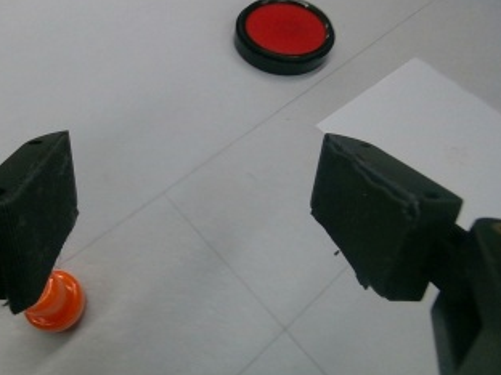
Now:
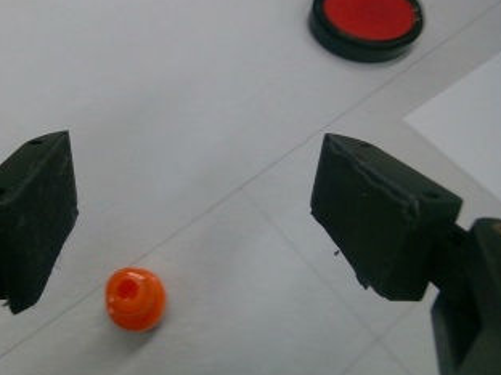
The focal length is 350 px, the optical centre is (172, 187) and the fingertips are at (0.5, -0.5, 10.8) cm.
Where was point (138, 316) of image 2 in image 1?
[51, 316]
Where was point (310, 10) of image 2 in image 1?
[235, 29]
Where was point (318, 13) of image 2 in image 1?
[241, 32]
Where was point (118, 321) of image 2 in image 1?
[36, 323]
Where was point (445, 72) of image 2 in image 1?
[354, 83]
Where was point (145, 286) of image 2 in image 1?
[61, 288]
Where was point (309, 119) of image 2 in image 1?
[230, 127]
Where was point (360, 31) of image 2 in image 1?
[278, 47]
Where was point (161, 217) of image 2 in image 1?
[86, 222]
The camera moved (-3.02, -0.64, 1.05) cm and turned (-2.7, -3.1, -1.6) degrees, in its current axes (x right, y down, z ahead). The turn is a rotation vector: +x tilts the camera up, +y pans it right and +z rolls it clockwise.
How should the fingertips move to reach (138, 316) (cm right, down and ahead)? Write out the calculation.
Match in image 1: (51, 316)
Lens distortion: small
With the camera's turn undone = (51, 316) rotated by (2.7, 3.1, 1.6) degrees = (70, 293)
Disparity in x = 70 - 138 = -68 px
Pixels from centre = 70 - 172 = -102 px
Depth = (focal length * move right - pixels from centre * move ahead) / disparity = (350 * (-3.02) - (-102) * 1.05) / (-68) = (-1057 - (-107.1)) / (-68) = -949.9 / (-68) = 14.0 cm
Right of the camera = (x - centre x) * depth / focal length = (138 - 172) * 14.0 / 350 = -1.4 cm
Down from the camera = (y - centre y) * depth / focal length = (316 - 187) * 14.0 / 350 = 5.2 cm
Offset = (right, down, depth) - fingertips = (-1.4, 5.2, 14.0) - (0.5, -0.5, 10.8) = (-1.9, 5.7, 3.2) cm
Between the fingers? no
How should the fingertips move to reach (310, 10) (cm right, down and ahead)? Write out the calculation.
Match in image 1: (235, 29)
Lens distortion: small
With the camera's turn undone = (235, 29) rotated by (2.7, 3.1, 1.6) degrees = (261, 9)
Disparity in x = 261 - 310 = -49 px
Pixels from centre = 261 - 172 = 89 px
Depth = (focal length * move right - pixels from centre * move ahead) / disparity = (350 * (-3.02) - 89 * 1.05) / (-49) = (-1057 - 93.45) / (-49) = -1150.45 / (-49) = 23.5 cm
Right of the camera ≈ 9.4 cm
Down from the camera ≈ -12.1 cm
Offset = (right, down, depth) - fingertips = (9.4, -12.1, 23.5) - (0.5, -0.5, 10.8) = (8.9, -11.6, 12.7) cm
Between the fingers? no
